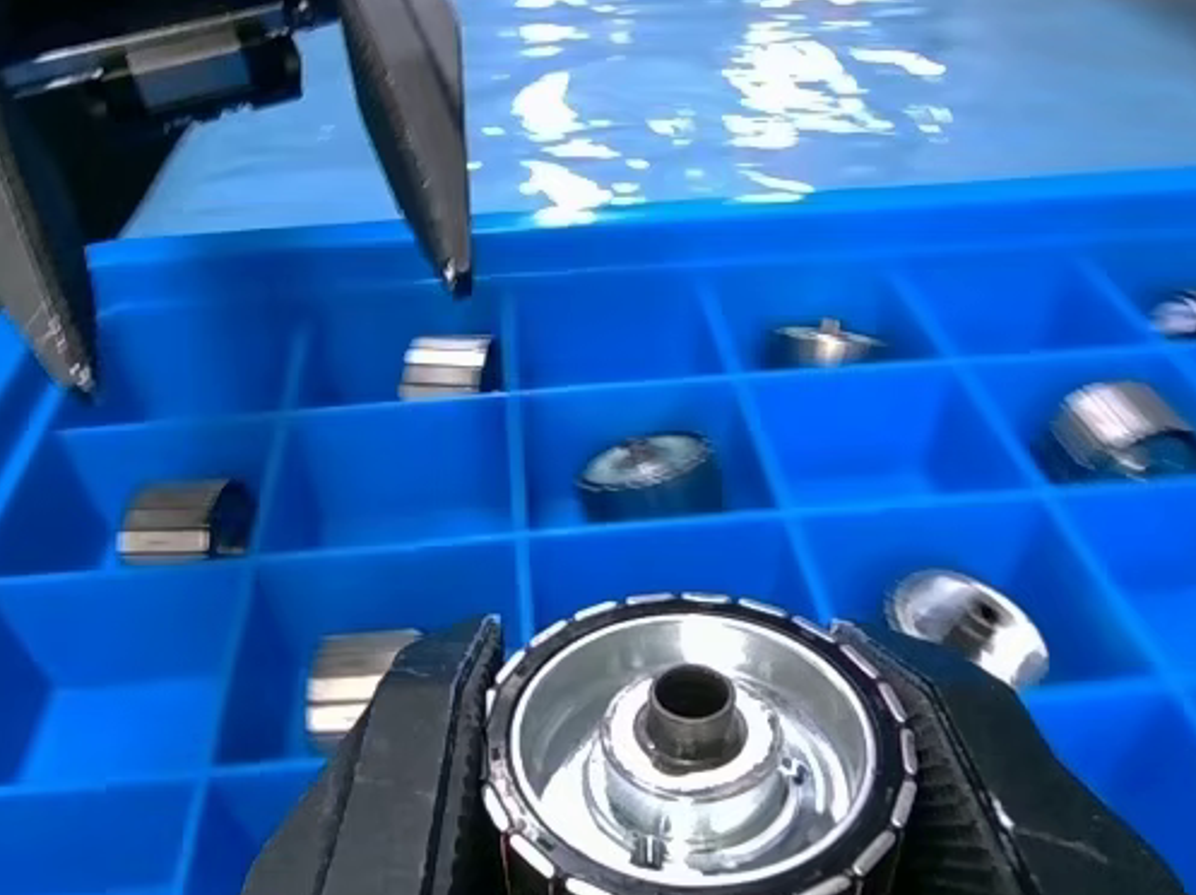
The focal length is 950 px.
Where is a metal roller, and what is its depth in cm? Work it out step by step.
Pixel: (699, 797)
Edge pixels: (499, 830), (901, 830)
Size in the image = 901 − 499 = 402 px
Actual size ≈ 3.0 cm
Depth = focal length × actual size ÷ size in the image = 950 × 3.0 ÷ 402 = 7.1 cm
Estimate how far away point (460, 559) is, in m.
0.19
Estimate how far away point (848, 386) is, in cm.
22.3
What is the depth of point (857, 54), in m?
0.51
